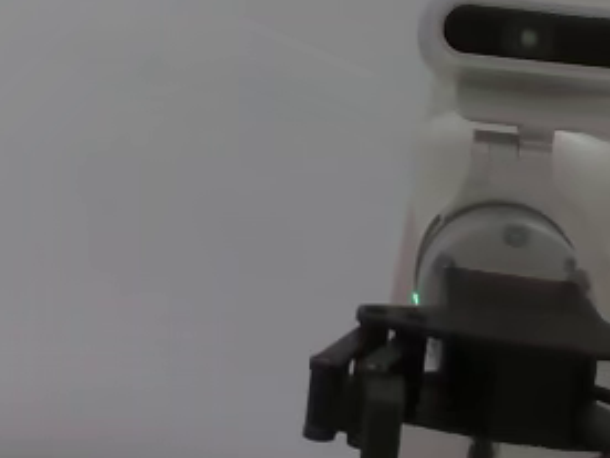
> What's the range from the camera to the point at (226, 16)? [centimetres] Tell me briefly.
From the viewpoint of this photo, the point at (226, 16) is 86.0 cm away.
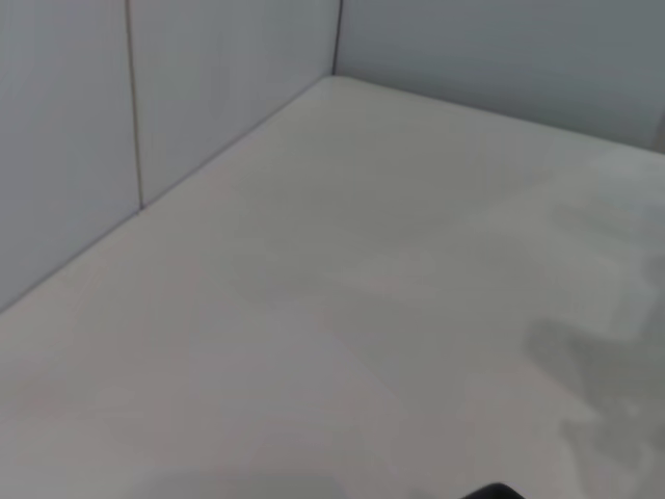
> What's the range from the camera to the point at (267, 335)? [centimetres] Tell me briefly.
From the viewpoint of this photo, the point at (267, 335) is 37.7 cm away.
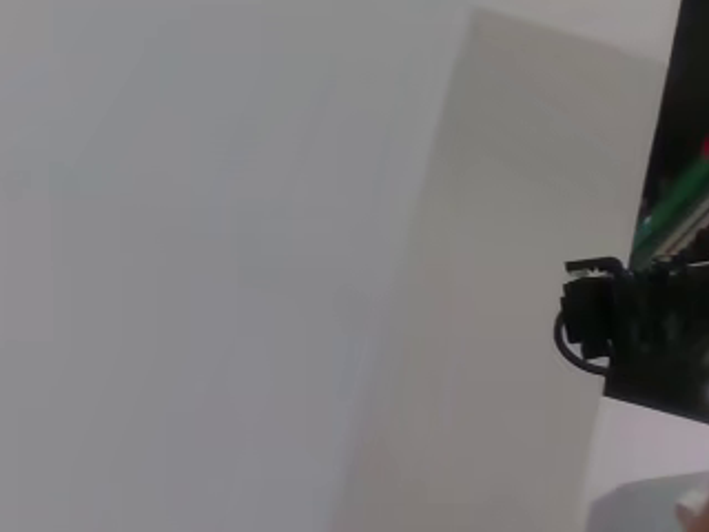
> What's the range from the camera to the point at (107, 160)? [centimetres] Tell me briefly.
From the viewpoint of this photo, the point at (107, 160) is 84.0 cm away.
